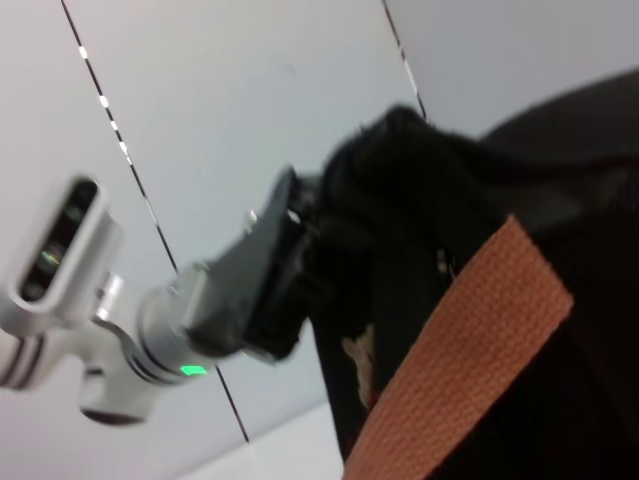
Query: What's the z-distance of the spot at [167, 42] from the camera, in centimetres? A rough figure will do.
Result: Roughly 76 cm.
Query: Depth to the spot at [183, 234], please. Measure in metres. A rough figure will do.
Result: Roughly 0.77 m.
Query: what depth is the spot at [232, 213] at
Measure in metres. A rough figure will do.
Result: Roughly 0.79 m.
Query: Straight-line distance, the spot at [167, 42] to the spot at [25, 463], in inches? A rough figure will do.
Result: Roughly 21 in.
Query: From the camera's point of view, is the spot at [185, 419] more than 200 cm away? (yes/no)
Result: No.
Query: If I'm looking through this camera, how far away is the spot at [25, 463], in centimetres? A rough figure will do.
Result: Roughly 72 cm.
